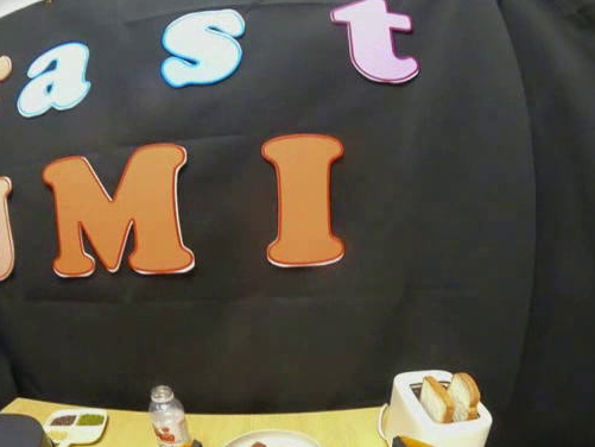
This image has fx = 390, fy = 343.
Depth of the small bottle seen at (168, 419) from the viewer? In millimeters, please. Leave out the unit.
541
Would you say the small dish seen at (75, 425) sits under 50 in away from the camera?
Yes.
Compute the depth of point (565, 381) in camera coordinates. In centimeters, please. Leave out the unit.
63.0
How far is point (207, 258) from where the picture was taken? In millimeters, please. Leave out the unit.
795
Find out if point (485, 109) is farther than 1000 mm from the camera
No.
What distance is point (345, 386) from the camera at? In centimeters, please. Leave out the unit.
81.4
